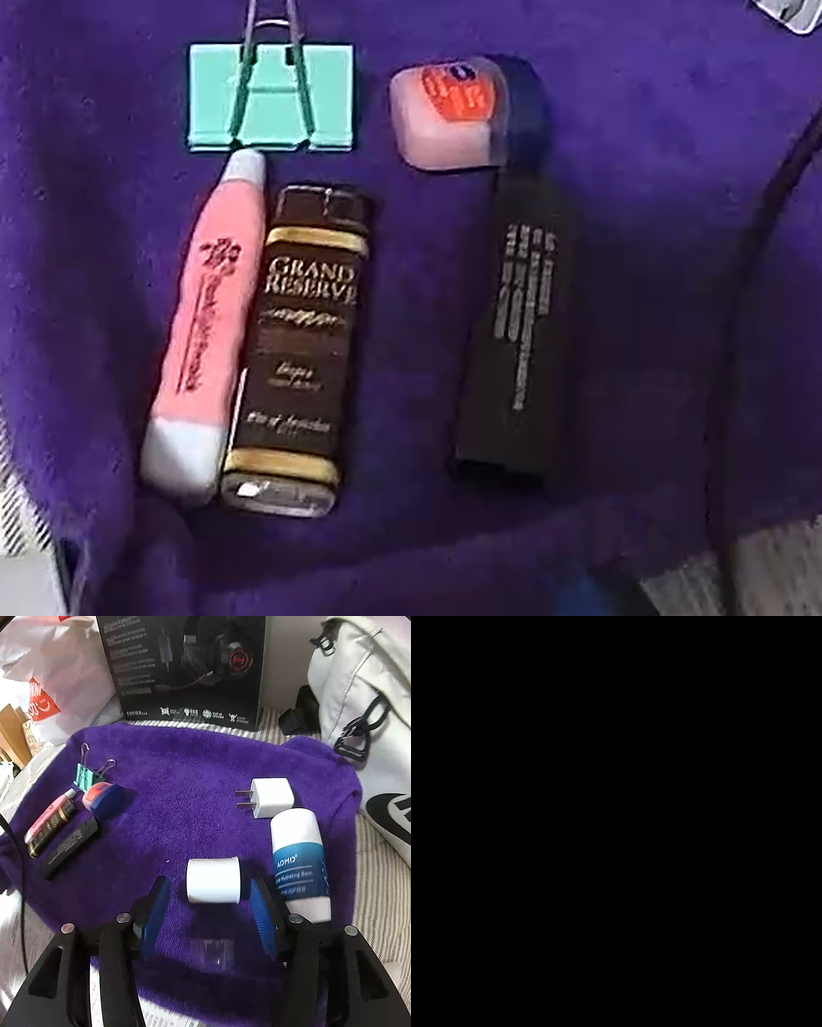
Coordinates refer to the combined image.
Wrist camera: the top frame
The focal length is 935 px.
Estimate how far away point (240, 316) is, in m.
0.195
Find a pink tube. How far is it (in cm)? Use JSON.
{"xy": [201, 328], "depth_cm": 19.3}
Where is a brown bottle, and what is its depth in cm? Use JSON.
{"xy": [308, 367], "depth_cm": 19.1}
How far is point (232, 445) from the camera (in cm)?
18.1
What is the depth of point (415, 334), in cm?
20.5
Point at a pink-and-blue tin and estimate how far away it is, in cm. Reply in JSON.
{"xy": [465, 109], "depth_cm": 21.7}
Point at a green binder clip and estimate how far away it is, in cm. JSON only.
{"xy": [275, 93], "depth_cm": 23.0}
